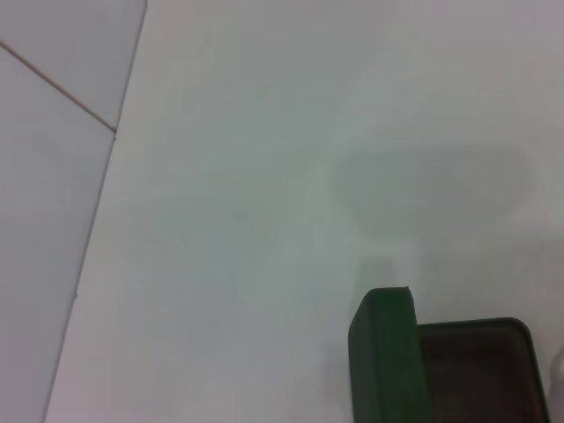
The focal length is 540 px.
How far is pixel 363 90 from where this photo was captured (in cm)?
35.7

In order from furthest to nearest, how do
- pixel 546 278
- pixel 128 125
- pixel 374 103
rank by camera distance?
pixel 128 125 → pixel 374 103 → pixel 546 278

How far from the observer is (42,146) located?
0.383 m

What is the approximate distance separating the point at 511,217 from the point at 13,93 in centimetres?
32.2

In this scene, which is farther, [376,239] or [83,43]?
[83,43]

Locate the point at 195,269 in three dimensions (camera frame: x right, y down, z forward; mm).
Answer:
(-55, 38, 364)

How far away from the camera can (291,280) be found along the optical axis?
12.89 inches

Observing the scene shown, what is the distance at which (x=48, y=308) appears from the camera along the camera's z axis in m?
0.378

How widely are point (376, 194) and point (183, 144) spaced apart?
0.544 ft

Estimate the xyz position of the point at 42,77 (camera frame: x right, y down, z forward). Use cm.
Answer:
(-16.7, -9.8, 38.7)

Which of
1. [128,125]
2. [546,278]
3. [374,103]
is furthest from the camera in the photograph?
[128,125]

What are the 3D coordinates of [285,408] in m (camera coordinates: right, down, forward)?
(0.005, 0.108, 0.298)

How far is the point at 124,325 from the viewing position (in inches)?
14.66

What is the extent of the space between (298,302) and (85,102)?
237mm

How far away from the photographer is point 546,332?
0.852 ft

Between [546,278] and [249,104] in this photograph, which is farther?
[249,104]

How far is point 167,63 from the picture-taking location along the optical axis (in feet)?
1.512

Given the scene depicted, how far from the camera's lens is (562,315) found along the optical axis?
0.259m

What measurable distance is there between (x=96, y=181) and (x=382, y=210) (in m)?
0.232

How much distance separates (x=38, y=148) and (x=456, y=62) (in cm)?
28.5

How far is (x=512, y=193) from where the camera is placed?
291 millimetres

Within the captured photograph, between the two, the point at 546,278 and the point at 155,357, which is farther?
the point at 155,357

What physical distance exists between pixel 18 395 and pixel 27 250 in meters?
0.094
